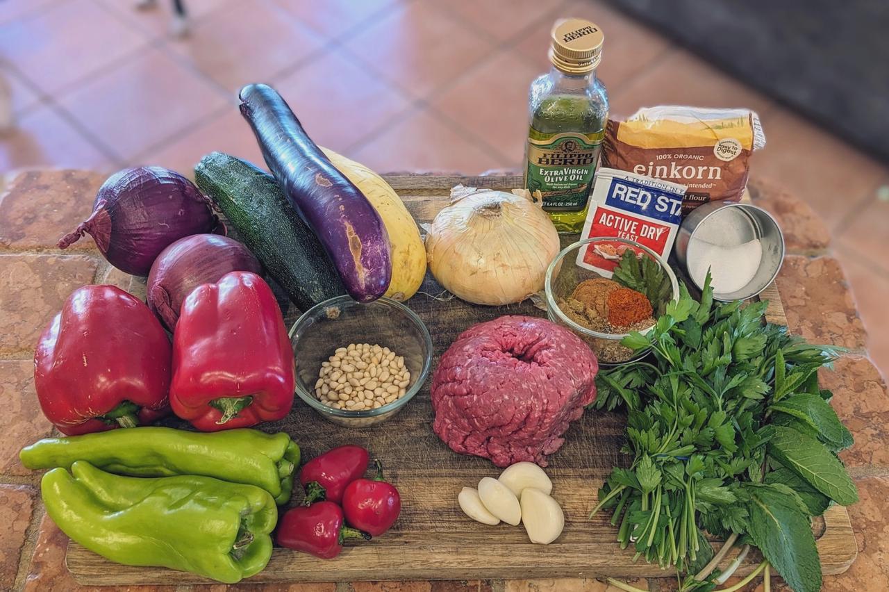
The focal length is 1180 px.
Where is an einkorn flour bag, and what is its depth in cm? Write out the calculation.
Pixel: (687, 149)
Edges: (605, 140), (760, 147)
Apparent size = √((760 - 605)² + (147 - 140)²) = 155 px
Physical size ≈ 12.7 cm
Distance = focal length · physical size / apparent size = 1180 · 12.7 / 155 = 96.7 cm
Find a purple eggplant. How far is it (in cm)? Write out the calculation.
Pixel: (322, 194)
Edges: (249, 85), (384, 292)
Apparent size = √((384 - 249)² + (292 - 85)²) = 247 px
Physical size ≈ 19.4 cm
Distance = focal length · physical size / apparent size = 1180 · 19.4 / 247 = 92.7 cm
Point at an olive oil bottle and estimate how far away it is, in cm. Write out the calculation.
Pixel: (567, 124)
Edges: (558, 230), (576, 19)
Apparent size = √((576 - 558)² + (230 - 19)²) = 212 px
Physical size ≈ 17.2 cm
Distance = focal length · physical size / apparent size = 1180 · 17.2 / 212 = 95.7 cm
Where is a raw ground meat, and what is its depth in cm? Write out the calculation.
Pixel: (512, 389)
Edges: (432, 426), (592, 352)
Apparent size = √((592 - 432)² + (426 - 352)²) = 176 px
Physical size ≈ 13.4 cm
Distance = focal length · physical size / apparent size = 1180 · 13.4 / 176 = 89.8 cm
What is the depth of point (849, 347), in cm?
99.2
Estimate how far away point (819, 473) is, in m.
0.846
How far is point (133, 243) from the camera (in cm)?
96.1
